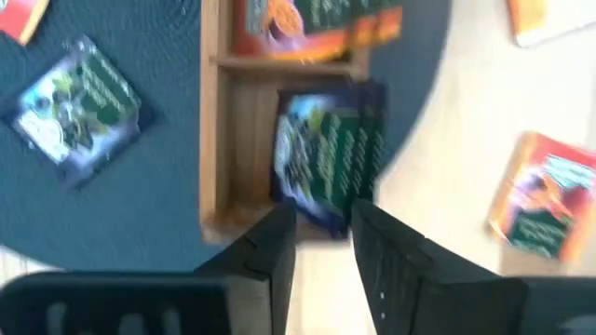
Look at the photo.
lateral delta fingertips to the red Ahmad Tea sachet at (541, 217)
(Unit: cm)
15.6 cm right
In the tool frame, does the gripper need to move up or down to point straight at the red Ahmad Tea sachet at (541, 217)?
down
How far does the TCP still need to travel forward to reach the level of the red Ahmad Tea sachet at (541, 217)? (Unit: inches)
3.3 in
